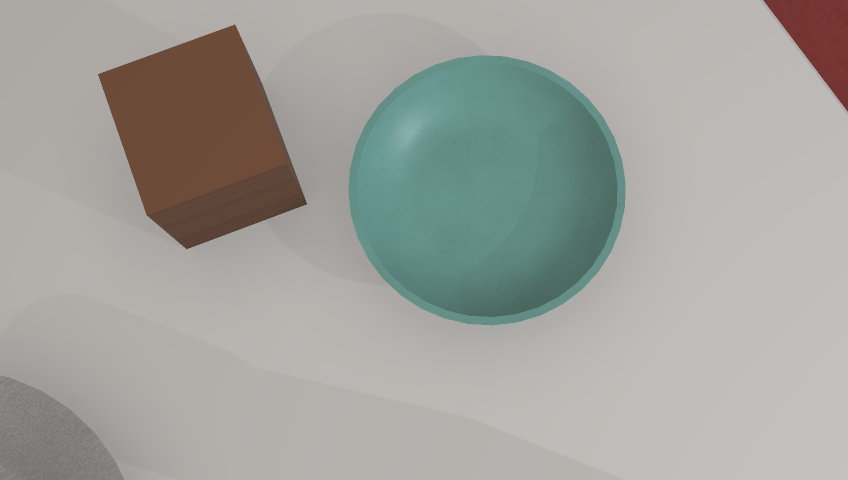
### Tell me the distance between the camera and the bowl at 487,190.
(1) 227 mm
(2) 438 mm
2

### Give me the depth of the block at 202,138.
(1) 102 mm
(2) 246 mm
(3) 383 mm
(4) 159 mm
3

### Less than 200 mm from the camera: is that where the spot at pixel 147,124 is?
(1) Yes
(2) No
2

### For this image, determine the depth of the spot at pixel 300,205.
(1) 169 mm
(2) 273 mm
(3) 440 mm
3

### The block at 202,138 from the spot at pixel 242,29, distance?
(1) 88 mm
(2) 44 mm
(3) 22 mm
(4) 179 mm
1

### Camera distance of the spot at pixel 8,386?
(1) 612 mm
(2) 411 mm
2

### Which object has the greater depth, the spot at pixel 255,152 or the spot at pixel 242,29?
(1) the spot at pixel 255,152
(2) the spot at pixel 242,29
2

